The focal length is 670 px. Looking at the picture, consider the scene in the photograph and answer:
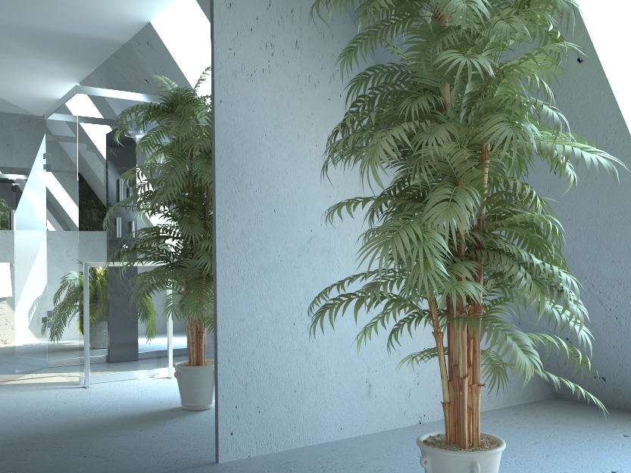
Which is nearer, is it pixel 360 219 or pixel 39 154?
pixel 39 154

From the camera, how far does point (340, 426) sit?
3.17 meters

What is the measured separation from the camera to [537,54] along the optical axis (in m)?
1.94

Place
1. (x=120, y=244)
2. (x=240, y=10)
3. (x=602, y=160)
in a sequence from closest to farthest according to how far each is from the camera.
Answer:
(x=602, y=160)
(x=120, y=244)
(x=240, y=10)

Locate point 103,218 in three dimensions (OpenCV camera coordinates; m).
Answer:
(-0.82, -0.07, 2.61)

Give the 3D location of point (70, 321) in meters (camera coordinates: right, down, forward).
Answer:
(-0.92, 0.32, 2.53)

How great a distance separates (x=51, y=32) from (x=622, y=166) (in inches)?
90.4

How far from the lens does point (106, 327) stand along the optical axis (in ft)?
8.54

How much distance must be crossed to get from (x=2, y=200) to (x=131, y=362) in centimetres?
78

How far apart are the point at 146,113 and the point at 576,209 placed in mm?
1928

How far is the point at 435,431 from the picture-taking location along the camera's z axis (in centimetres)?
228

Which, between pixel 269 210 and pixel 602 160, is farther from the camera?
pixel 269 210

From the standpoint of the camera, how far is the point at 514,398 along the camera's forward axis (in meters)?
3.86

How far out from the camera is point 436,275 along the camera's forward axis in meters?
1.77

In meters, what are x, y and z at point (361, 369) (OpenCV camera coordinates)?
(0.22, 0.65, 3.25)

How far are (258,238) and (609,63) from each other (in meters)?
1.57

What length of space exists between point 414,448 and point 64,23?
2287 millimetres

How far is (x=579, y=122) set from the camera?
9.03 feet

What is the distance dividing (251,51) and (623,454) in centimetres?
238

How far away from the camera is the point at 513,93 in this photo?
2128 millimetres

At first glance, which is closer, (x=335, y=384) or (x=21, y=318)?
(x=21, y=318)

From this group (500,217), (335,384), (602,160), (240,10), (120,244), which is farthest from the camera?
(335,384)

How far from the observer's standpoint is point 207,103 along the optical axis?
288 cm
